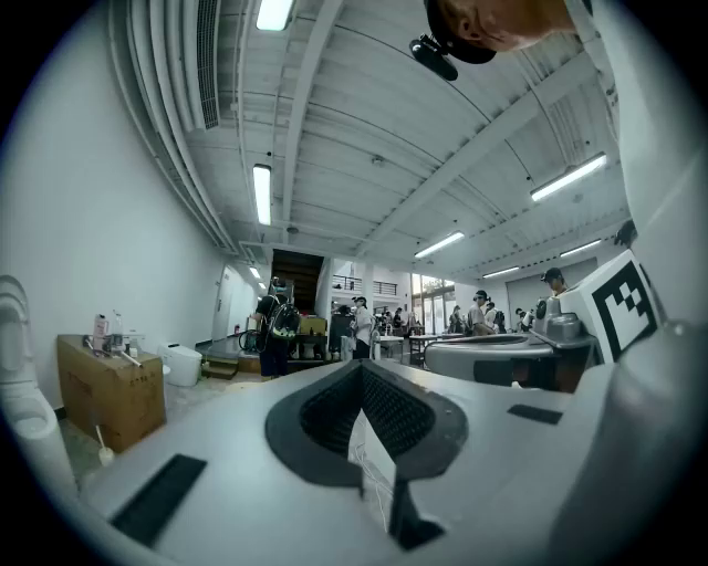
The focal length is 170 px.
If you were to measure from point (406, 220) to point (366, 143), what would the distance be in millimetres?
1591

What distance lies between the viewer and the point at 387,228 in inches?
109.08

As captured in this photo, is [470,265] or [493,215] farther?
[470,265]

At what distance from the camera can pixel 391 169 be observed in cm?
180.3

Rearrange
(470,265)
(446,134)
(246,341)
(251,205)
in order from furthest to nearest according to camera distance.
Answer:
(470,265) → (246,341) → (251,205) → (446,134)

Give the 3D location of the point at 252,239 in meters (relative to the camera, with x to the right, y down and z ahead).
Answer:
(-2.420, -0.952, 3.488)

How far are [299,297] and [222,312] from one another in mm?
2222

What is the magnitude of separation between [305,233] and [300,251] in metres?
0.467

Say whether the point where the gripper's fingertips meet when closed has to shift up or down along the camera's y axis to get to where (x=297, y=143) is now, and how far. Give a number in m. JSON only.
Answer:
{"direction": "up", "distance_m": 1.378}

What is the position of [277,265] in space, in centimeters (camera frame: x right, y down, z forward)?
(-204.2, -36.6, 405.5)

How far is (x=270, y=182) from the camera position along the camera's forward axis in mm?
1580

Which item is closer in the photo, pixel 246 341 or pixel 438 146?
pixel 438 146

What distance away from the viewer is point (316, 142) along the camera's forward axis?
1.453m

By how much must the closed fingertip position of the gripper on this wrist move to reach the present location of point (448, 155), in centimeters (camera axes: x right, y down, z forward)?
(103.0, -147.0, 139.0)

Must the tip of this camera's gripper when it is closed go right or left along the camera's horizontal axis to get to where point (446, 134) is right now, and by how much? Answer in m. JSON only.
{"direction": "right", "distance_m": 0.898}

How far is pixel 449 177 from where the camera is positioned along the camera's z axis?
5.331ft

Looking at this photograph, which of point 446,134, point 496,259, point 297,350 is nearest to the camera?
point 446,134

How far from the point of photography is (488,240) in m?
3.164

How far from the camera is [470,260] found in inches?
169.46

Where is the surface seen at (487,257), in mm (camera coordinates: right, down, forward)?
(3651, -648, 3990)

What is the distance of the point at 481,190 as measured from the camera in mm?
1889

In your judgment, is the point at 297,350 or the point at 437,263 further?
the point at 437,263

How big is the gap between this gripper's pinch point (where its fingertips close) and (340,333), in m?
3.724

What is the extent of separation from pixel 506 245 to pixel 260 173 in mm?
5027

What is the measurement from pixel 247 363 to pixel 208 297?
1726 millimetres

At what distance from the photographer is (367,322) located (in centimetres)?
278.9

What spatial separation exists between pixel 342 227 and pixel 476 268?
441.7cm
